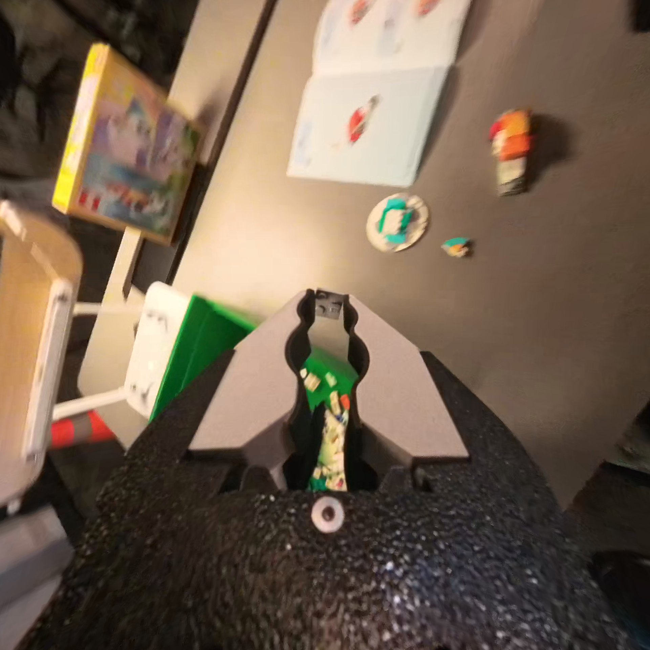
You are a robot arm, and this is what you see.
In camera coordinates, the green bin located at (x=197, y=355) has a depth of 34.4 cm.
The orange-red build located at (x=512, y=147) lies at roughly 24.5 cm from the camera.
The grey tabletop located at (x=439, y=309) has a depth from the camera of 29.3 cm.
Along the camera's viewing axis, the open instruction booklet located at (x=369, y=116) is 32.1 cm out.
The distance separating the small grey lego plate located at (x=329, y=308) and the orange-red build located at (x=512, y=147) is roughly 23.9 cm.
The z-distance from the camera to the surface at (x=579, y=23) is 24.8 cm.
The actual distance between the open instruction booklet located at (x=369, y=116) and the green bin located at (x=197, y=355) is close to 35.6 cm.
Between the small grey lego plate located at (x=329, y=308) and the surface at (x=15, y=253), the greater distance from the camera belongs to the surface at (x=15, y=253).
